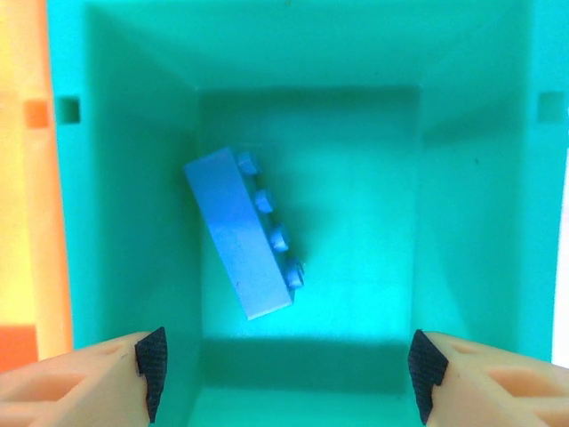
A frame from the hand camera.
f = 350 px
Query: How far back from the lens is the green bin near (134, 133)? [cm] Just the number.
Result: 10.4
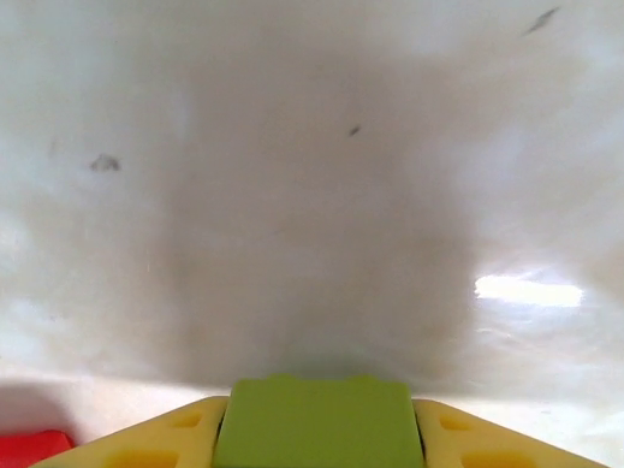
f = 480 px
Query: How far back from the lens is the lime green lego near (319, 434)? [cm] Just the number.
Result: 7.3
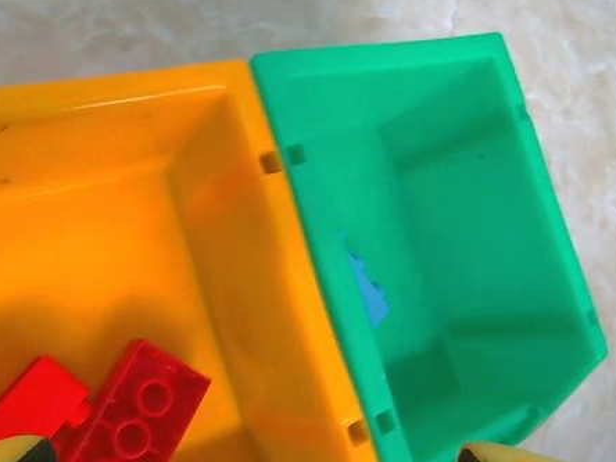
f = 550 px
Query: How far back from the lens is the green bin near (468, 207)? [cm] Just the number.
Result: 26.2
